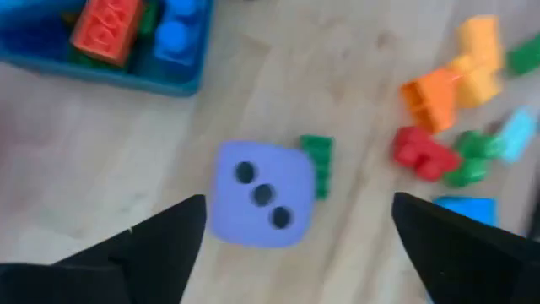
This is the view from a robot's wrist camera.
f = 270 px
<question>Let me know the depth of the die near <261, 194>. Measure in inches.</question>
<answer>8 in.</answer>
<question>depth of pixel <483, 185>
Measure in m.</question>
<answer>0.33 m.</answer>
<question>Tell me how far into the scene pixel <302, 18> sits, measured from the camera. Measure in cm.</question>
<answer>30 cm.</answer>
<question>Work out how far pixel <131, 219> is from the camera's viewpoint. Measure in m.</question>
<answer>0.26 m.</answer>
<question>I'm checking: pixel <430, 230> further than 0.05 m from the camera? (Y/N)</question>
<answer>Y.</answer>
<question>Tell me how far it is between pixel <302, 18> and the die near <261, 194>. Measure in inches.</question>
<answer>8 in.</answer>
